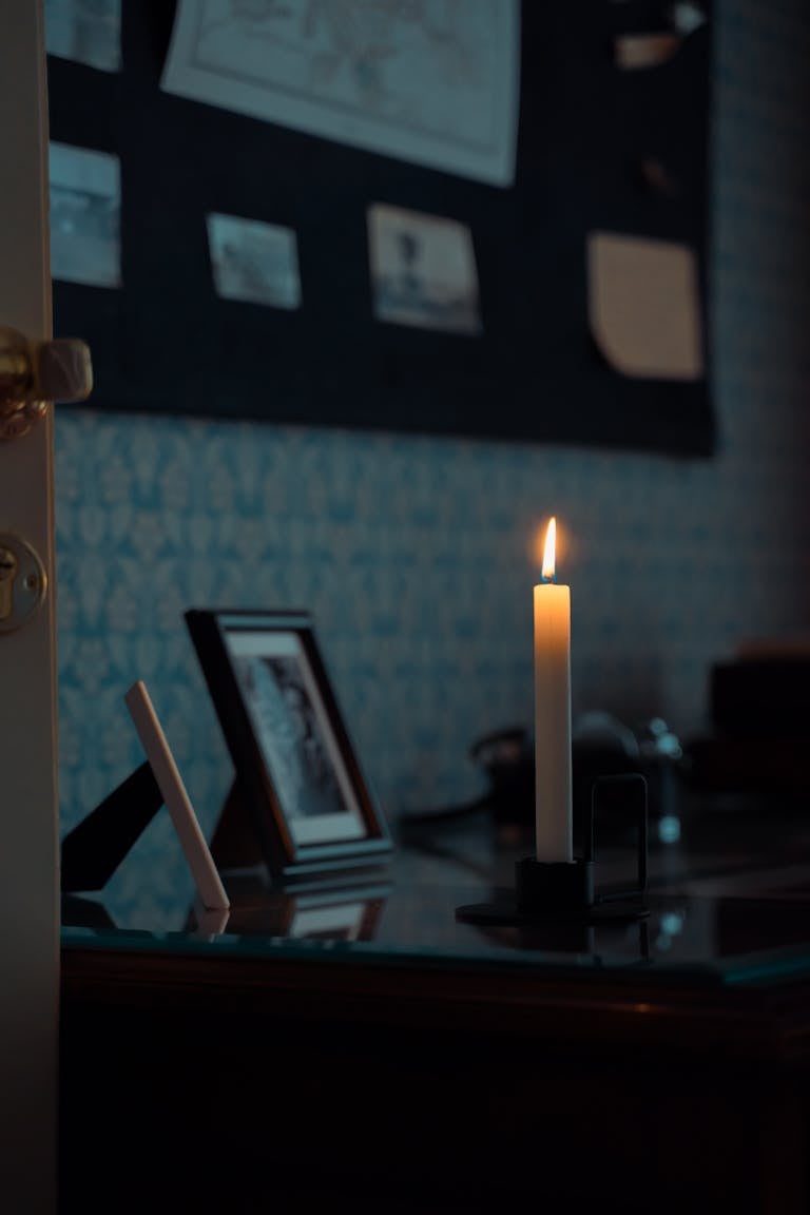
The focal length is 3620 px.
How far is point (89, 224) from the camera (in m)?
2.669
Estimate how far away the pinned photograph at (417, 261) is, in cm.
300.6
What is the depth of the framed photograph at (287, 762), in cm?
258.5
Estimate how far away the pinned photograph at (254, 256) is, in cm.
282.8
